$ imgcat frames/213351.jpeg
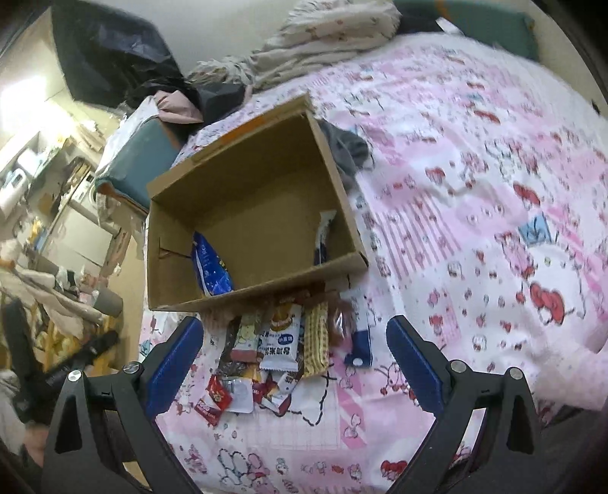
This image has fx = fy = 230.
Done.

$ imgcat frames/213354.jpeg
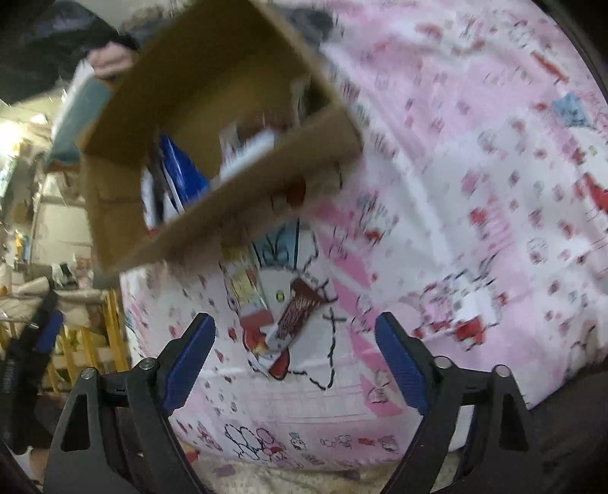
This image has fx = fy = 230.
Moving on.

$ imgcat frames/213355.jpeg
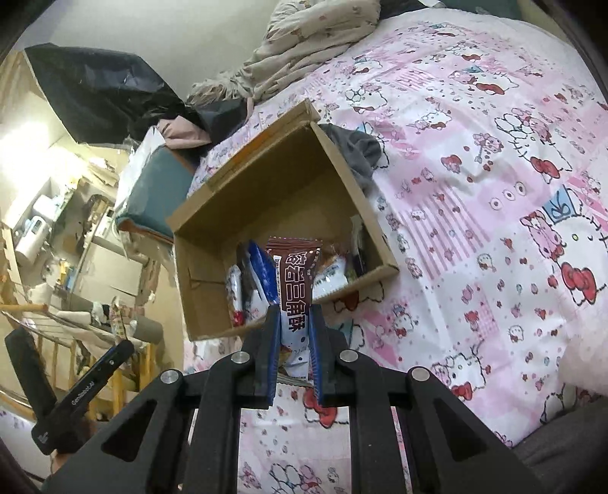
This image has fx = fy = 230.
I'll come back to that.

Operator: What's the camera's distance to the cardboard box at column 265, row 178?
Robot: ~30.7 cm
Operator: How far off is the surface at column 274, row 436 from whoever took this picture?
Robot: ~24.2 cm
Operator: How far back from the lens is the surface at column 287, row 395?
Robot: ~27.0 cm
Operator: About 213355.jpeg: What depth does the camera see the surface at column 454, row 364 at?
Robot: ~17.0 cm
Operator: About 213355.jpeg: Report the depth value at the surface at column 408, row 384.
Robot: ~6.1 cm
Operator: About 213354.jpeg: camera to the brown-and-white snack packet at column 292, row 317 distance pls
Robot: ~17.6 cm
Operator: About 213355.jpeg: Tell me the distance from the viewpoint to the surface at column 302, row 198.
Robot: ~34.7 cm
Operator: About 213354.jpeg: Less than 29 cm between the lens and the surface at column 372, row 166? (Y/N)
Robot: Y
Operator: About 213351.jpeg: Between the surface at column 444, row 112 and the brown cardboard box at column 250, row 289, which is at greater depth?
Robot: the surface at column 444, row 112
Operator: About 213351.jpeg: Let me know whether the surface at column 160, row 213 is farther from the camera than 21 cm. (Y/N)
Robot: Y
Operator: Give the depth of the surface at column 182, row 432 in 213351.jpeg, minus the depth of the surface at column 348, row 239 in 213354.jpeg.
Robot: 7.6 cm
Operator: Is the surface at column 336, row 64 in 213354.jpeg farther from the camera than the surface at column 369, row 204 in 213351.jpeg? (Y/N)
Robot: N
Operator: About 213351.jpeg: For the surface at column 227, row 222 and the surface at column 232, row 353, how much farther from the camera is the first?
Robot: ~11.2 cm
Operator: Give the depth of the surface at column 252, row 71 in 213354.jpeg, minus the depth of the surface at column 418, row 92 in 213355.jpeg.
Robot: -12.8 cm
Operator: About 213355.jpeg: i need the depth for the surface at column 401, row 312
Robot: ~23.4 cm
